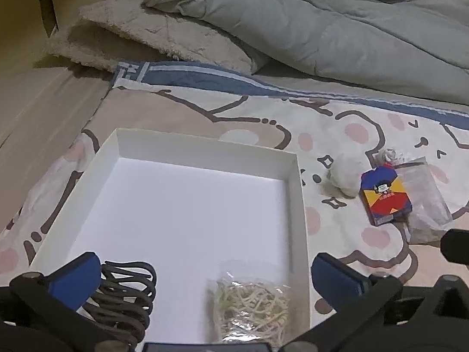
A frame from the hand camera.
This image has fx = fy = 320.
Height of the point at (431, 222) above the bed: 0.018 m
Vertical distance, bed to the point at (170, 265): 0.000 m
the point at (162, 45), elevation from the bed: 0.082 m
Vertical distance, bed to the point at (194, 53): 0.063 m
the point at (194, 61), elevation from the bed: 0.048 m
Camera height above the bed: 0.317 m
